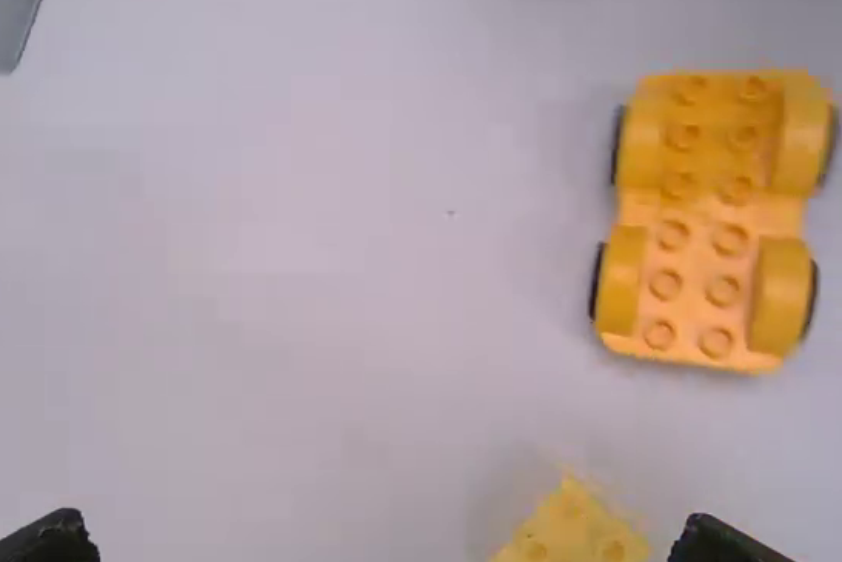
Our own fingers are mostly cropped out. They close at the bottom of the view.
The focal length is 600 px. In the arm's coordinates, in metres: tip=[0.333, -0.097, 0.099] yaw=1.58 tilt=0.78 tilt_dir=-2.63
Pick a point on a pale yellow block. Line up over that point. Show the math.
Pale yellow block: at (570, 556)
Where the gripper would land: (543, 494)
Offset right in the image ~ 0.011 m
Offset up in the image ~ -0.018 m
Image right, in the arm's axes = (cos(yaw), sin(yaw)) = (cos(1.58), sin(1.58)) = (-0.009, 1.000)
Image up, in the arm's axes = (-sin(yaw), cos(yaw)) = (-1.000, -0.009)
Move = offset right * image right + offset up * image up = 0.011 * (-0.009, 1.000) + (-0.018) * (-1.000, -0.009) = (0.018, 0.011) m
Target = tip + move = (0.333, -0.097) + (0.018, 0.011) = (0.351, -0.086) m
Distance to move = sqrt(0.018**2 + 0.011**2) = 0.021 m
Lined up before moving (within 0.02 m)? 0.021 >= 0.02, so no
